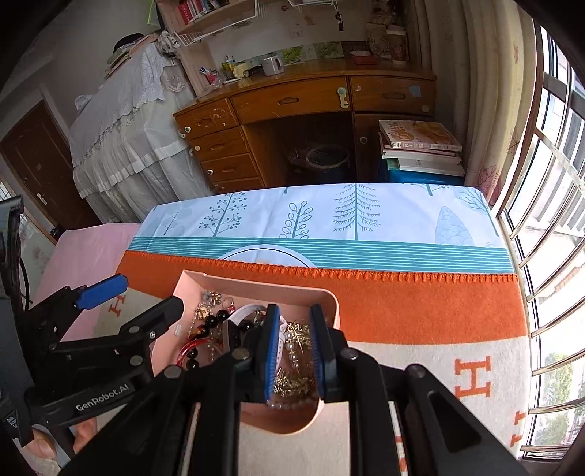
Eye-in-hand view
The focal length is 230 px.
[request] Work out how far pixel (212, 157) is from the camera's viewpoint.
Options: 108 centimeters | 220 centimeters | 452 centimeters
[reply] 108 centimeters
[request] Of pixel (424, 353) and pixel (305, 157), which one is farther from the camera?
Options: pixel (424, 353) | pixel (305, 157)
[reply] pixel (305, 157)
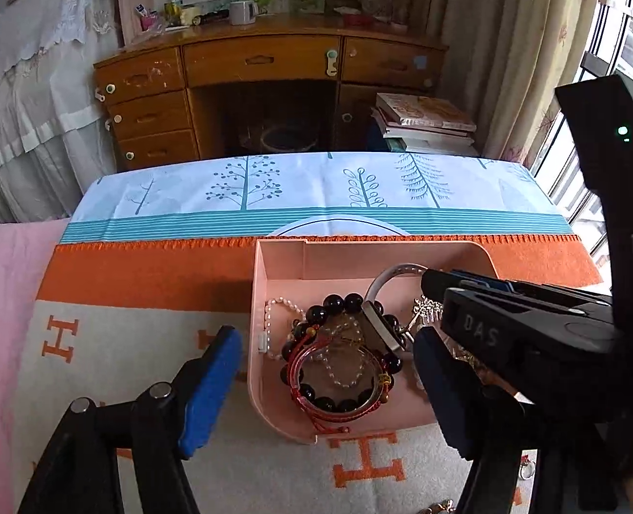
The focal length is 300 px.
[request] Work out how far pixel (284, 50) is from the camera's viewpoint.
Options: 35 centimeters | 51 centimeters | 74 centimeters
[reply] 74 centimeters
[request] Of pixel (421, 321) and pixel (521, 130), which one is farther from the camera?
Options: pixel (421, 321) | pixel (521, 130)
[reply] pixel (521, 130)
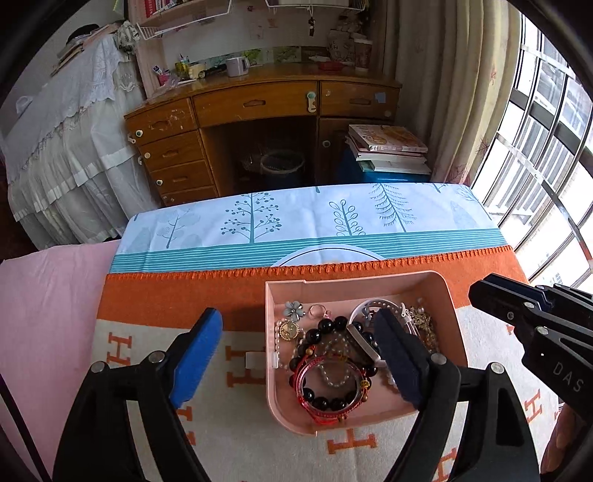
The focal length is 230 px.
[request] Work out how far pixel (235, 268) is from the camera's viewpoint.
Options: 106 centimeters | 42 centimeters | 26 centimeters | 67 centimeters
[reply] 26 centimeters
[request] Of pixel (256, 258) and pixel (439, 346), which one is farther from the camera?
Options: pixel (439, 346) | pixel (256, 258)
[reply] pixel (256, 258)
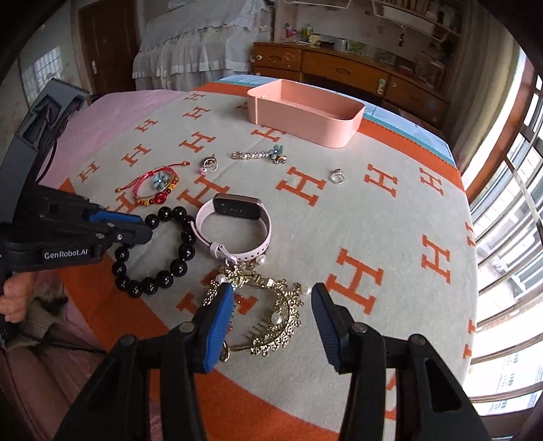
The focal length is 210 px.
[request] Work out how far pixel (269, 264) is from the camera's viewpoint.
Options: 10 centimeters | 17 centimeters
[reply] 17 centimeters
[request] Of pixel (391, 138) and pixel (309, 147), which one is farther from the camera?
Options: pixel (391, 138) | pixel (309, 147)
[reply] pixel (391, 138)
